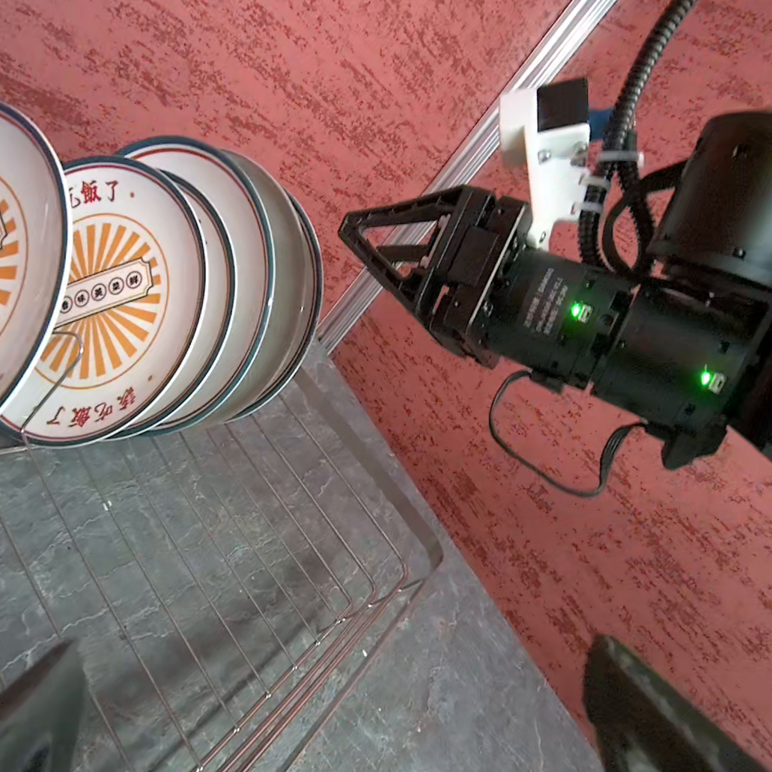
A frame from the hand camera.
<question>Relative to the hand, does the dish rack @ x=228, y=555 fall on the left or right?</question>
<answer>Left, judging by the image.</answer>
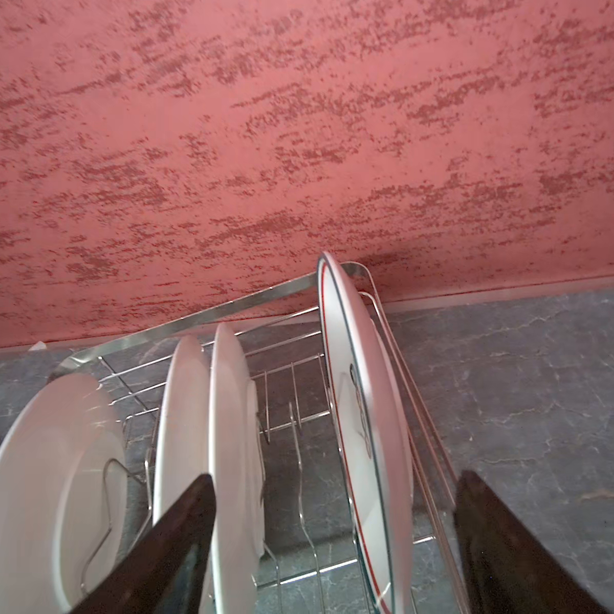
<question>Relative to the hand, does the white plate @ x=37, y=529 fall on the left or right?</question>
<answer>Left, judging by the image.</answer>
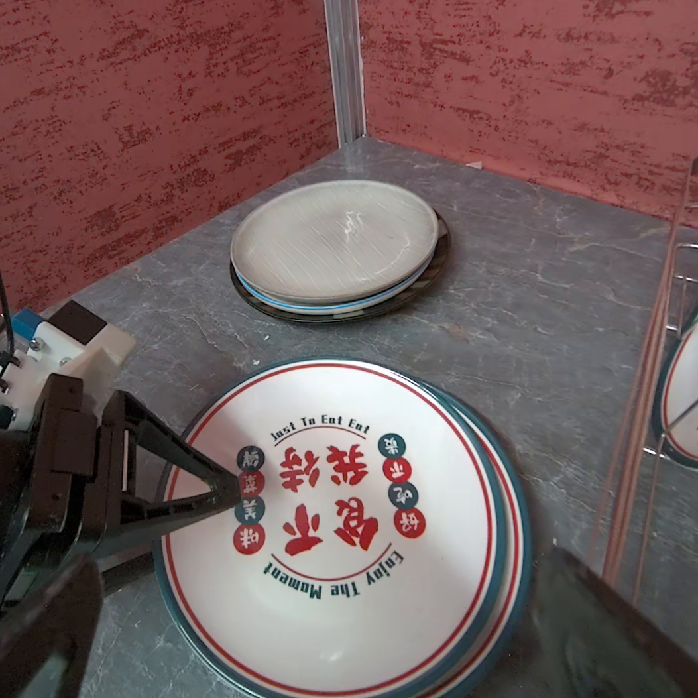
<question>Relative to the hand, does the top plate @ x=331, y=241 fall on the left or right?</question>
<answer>Right, judging by the image.</answer>
